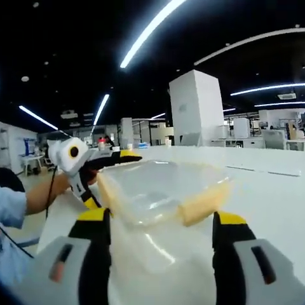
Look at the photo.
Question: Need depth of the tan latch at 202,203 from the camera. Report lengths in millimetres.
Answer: 96 mm.

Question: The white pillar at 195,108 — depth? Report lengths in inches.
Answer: 113.2 in.

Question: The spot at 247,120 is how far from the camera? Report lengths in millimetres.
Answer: 1969 mm.

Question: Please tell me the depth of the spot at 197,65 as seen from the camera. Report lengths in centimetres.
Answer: 273.2 cm.

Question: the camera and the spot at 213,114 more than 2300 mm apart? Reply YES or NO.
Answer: YES.

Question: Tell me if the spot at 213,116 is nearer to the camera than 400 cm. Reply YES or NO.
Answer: YES.

